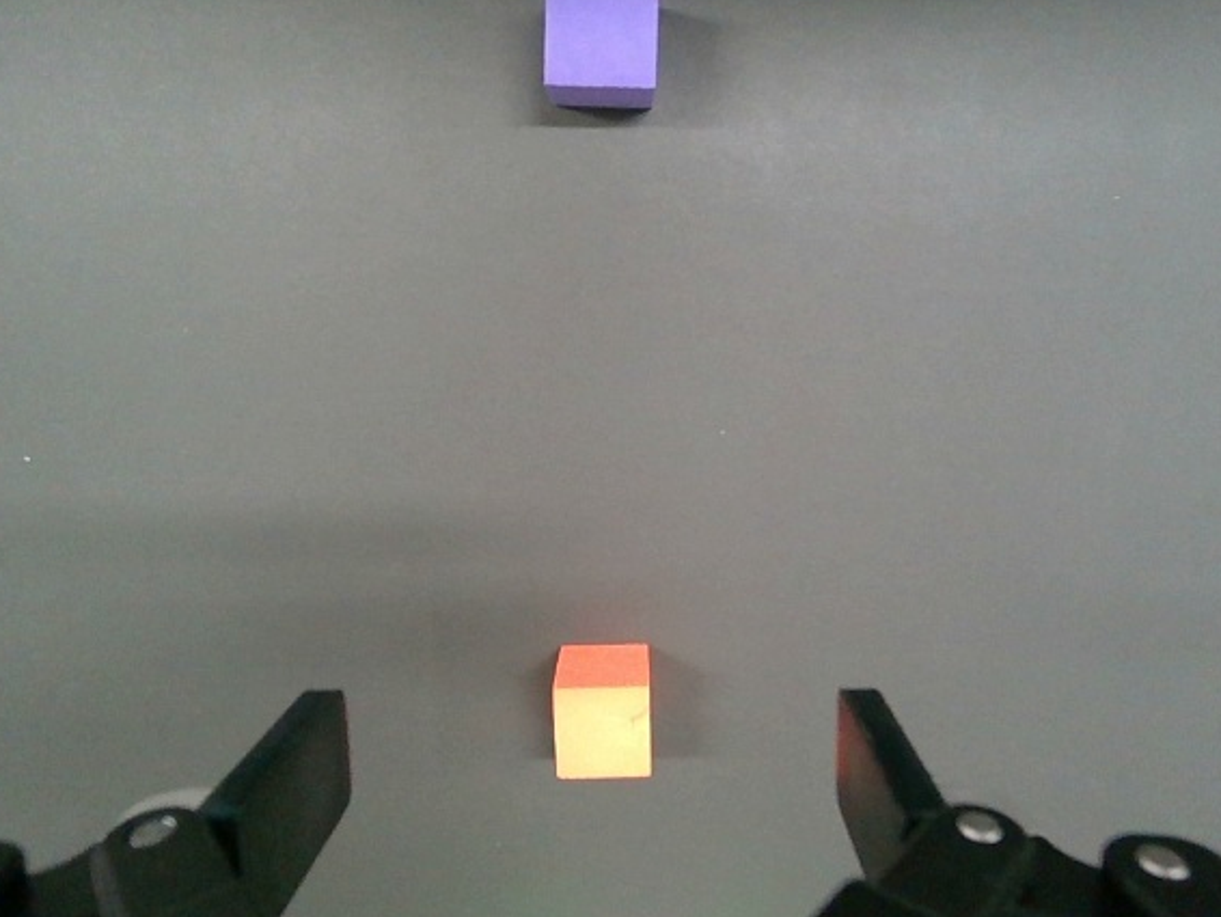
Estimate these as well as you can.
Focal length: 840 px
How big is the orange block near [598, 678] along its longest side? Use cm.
About 8.2 cm
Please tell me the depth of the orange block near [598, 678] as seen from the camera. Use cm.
About 53.2 cm
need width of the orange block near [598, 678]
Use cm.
About 5.8 cm
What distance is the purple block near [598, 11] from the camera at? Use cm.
About 44.6 cm
